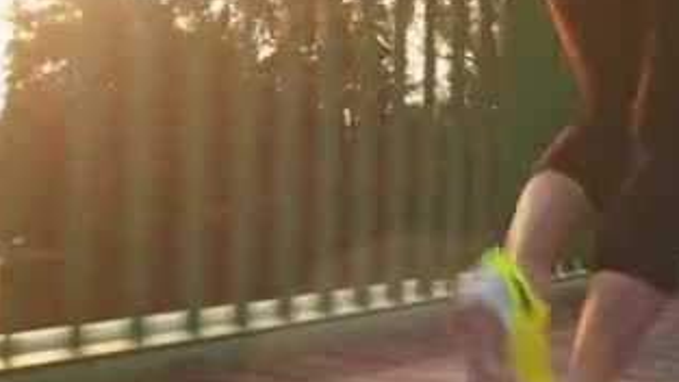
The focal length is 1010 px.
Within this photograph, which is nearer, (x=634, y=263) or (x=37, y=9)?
(x=634, y=263)

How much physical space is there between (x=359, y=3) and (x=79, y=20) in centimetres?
82

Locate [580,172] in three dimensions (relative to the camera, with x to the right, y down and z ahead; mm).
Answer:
(313, -24, 1331)

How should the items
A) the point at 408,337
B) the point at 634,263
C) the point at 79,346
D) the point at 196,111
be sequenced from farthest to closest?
1. the point at 408,337
2. the point at 196,111
3. the point at 79,346
4. the point at 634,263

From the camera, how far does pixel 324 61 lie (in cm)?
239

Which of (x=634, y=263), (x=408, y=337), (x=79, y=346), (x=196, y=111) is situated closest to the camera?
(x=634, y=263)

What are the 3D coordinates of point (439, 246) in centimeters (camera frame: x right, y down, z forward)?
(26, 15, 270)

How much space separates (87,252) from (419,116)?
1121mm

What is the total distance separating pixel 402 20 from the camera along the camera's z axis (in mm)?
2605

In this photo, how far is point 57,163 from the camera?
1.96m

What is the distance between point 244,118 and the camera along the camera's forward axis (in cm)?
211

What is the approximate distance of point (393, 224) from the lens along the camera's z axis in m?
2.61

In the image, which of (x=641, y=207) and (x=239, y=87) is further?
(x=239, y=87)

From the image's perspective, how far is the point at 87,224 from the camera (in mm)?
1813

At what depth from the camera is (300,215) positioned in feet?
7.59

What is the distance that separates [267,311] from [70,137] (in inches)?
22.3

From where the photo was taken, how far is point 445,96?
275cm

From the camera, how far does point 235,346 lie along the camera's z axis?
197 centimetres

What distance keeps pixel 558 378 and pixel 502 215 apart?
999 mm

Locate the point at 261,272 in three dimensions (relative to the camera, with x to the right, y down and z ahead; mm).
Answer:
(-171, 178, 2205)

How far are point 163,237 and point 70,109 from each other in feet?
1.16

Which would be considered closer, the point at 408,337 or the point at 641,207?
the point at 641,207

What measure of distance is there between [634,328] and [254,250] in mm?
1025
